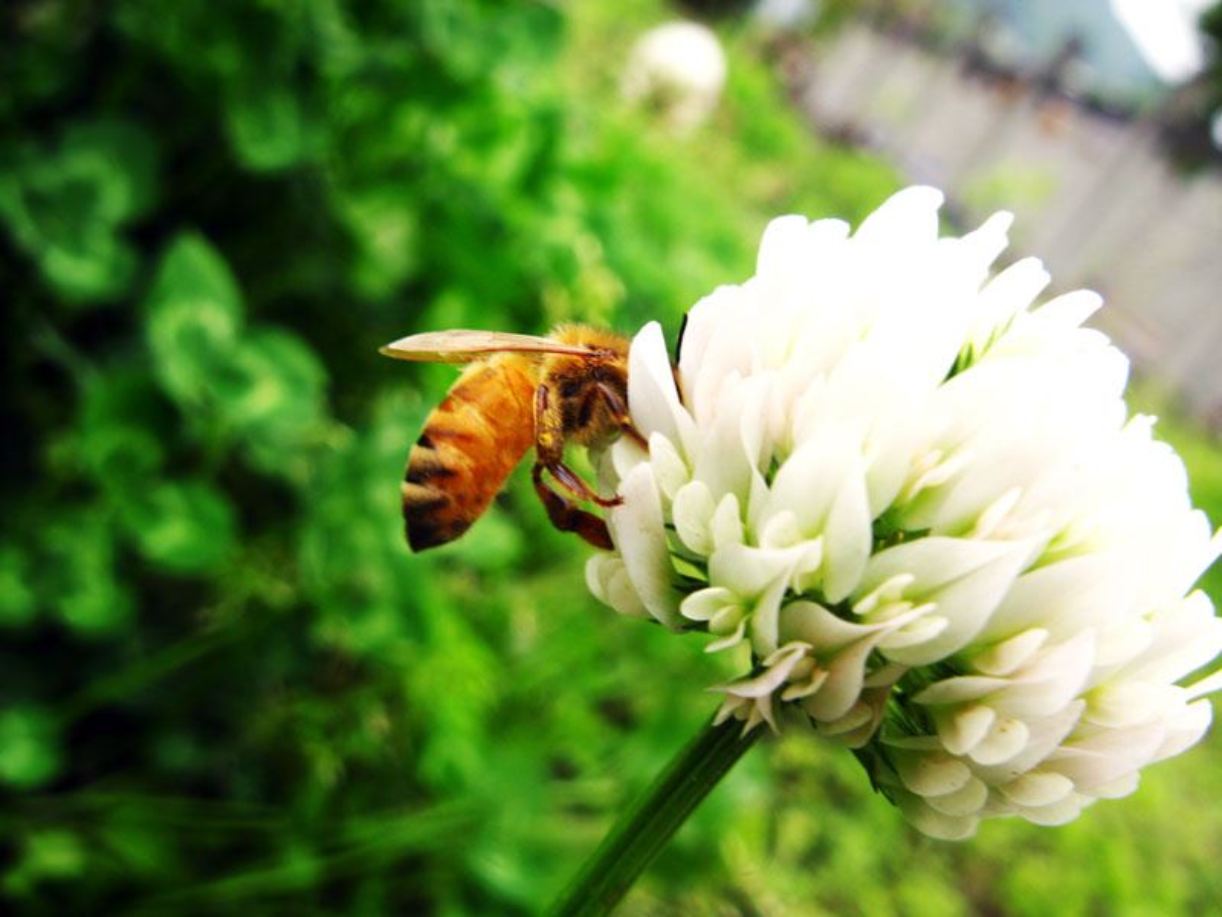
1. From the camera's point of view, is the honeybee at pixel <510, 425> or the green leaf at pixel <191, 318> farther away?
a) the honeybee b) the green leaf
b
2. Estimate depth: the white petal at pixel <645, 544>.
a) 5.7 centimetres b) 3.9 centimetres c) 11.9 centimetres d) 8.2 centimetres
a
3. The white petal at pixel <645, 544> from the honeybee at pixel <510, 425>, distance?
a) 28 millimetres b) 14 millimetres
b
